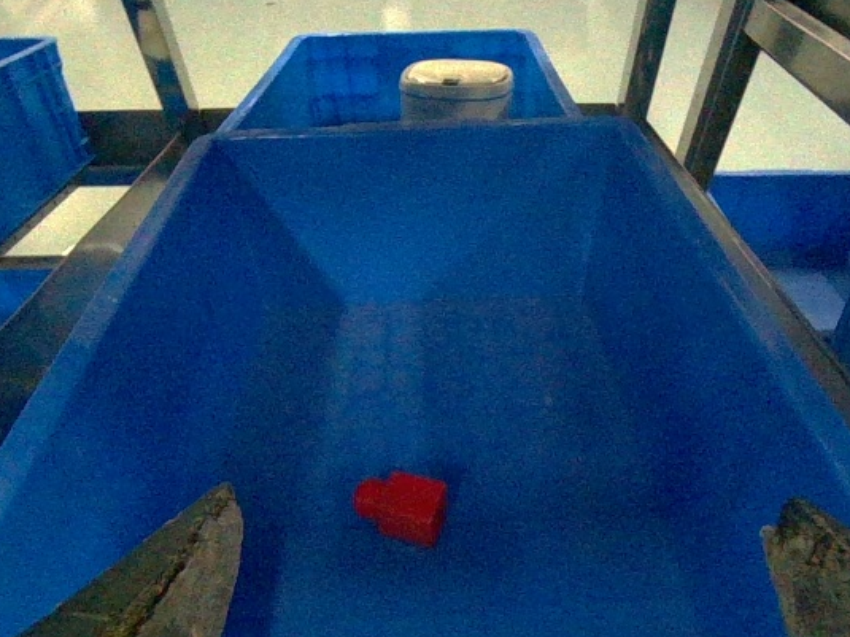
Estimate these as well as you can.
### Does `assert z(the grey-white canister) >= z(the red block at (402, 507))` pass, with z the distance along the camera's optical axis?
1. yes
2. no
1.

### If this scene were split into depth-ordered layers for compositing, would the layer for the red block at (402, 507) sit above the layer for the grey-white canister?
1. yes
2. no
1.

